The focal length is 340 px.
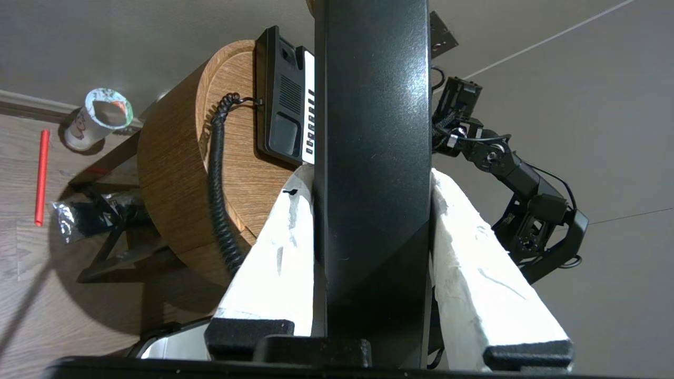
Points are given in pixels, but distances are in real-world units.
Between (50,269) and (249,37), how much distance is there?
656 mm

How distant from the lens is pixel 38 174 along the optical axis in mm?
759

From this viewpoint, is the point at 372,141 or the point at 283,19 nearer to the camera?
the point at 372,141

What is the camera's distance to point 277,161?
0.525 m

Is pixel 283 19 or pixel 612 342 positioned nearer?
pixel 283 19

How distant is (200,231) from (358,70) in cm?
42.0

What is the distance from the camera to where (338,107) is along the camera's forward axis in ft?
0.309

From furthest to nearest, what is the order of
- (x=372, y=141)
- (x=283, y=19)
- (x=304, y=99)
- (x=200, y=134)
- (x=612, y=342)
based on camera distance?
1. (x=612, y=342)
2. (x=283, y=19)
3. (x=304, y=99)
4. (x=200, y=134)
5. (x=372, y=141)

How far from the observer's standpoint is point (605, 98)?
2.779ft

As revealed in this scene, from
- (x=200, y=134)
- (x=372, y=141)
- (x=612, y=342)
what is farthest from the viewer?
(x=612, y=342)

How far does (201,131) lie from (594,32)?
995 millimetres

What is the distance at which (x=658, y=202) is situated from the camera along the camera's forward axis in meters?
0.767

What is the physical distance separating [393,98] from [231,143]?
1.320 ft

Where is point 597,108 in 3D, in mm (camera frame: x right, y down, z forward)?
(637, -217, 854)

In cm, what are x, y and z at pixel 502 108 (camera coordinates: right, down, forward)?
(46.4, -25.1, 99.2)

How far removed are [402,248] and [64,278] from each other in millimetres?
916

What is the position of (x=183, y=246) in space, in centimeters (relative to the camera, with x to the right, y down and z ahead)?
(-22.8, 7.3, 48.8)

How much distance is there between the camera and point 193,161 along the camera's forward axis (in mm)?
417

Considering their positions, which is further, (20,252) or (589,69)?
(589,69)

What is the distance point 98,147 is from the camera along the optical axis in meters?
0.874

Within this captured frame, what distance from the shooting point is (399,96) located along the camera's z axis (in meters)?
0.095

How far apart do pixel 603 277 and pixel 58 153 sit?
133.1 cm

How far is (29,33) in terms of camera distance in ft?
1.880
